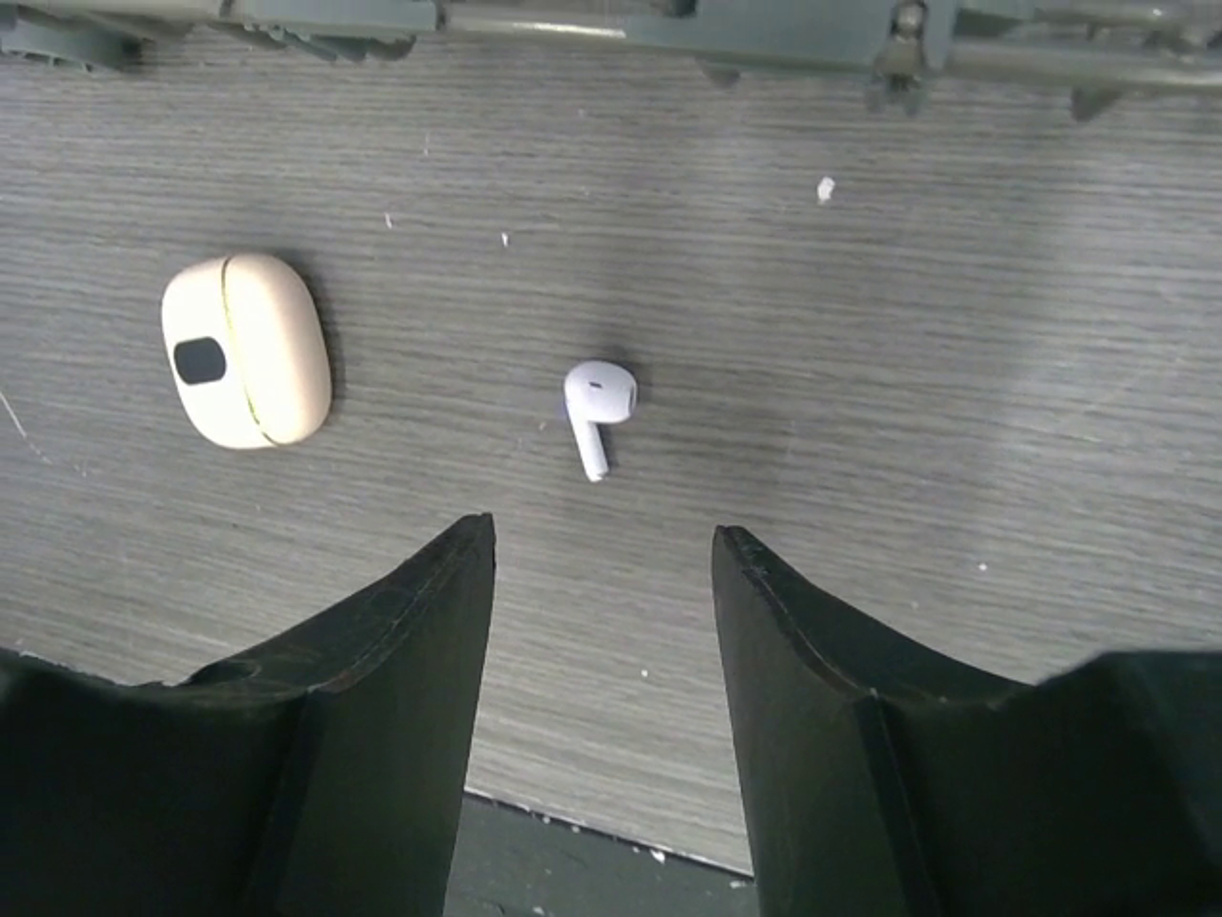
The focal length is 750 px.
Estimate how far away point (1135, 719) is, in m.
0.034
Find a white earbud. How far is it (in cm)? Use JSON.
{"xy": [600, 390], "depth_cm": 18.3}
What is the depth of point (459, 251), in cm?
19.8
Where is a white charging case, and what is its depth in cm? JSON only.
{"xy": [239, 316], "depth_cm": 19.5}
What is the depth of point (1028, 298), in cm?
16.2
